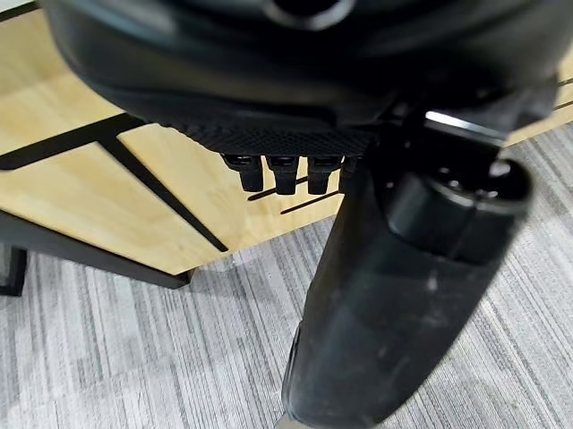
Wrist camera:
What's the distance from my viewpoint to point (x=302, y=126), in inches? About 2.5in.
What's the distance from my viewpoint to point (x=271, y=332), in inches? About 25.7in.
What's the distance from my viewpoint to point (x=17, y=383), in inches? About 25.9in.
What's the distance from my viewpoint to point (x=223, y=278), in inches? About 27.4in.
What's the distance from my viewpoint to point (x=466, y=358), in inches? About 23.1in.
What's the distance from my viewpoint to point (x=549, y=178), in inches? About 28.5in.
